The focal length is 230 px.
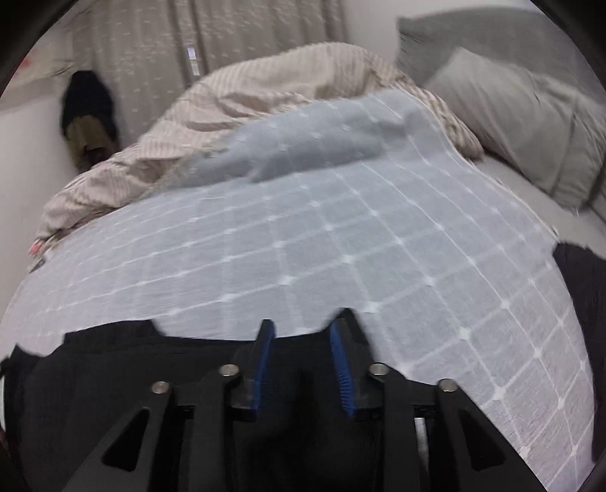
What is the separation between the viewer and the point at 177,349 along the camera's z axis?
19.4cm

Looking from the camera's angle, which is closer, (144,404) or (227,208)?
(144,404)

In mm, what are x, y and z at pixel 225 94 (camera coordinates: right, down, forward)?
(-225, -482, 515)

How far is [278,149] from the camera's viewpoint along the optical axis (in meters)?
0.469

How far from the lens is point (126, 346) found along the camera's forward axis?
19.7 cm

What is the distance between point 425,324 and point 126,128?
236.8cm

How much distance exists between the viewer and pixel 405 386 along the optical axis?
6.7cm

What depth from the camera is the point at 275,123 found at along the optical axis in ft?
1.547

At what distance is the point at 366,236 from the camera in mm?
306

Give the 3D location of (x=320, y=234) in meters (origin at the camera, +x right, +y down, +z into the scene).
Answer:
(0.023, -0.038, 0.325)

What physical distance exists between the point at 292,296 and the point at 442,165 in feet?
1.454

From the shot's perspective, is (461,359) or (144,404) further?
(461,359)

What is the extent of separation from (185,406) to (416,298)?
0.750ft

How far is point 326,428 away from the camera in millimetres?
134

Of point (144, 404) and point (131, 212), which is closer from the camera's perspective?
point (144, 404)

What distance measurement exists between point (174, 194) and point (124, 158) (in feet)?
0.891

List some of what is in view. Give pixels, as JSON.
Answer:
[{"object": "black garment", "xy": [114, 379]}]

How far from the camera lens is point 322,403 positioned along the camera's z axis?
0.150m
